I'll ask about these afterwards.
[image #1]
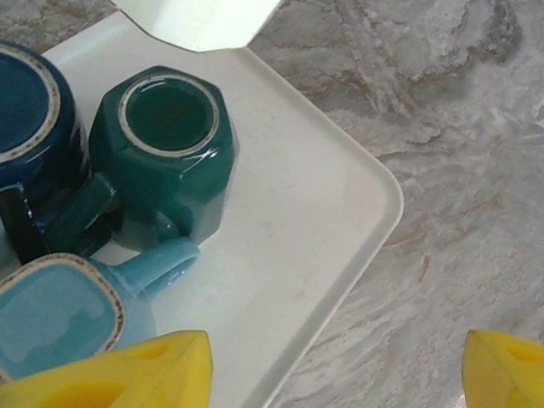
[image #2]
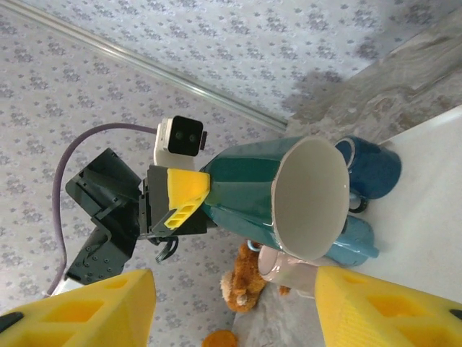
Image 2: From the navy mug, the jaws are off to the left as seen in the photo.
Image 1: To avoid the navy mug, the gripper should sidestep right.
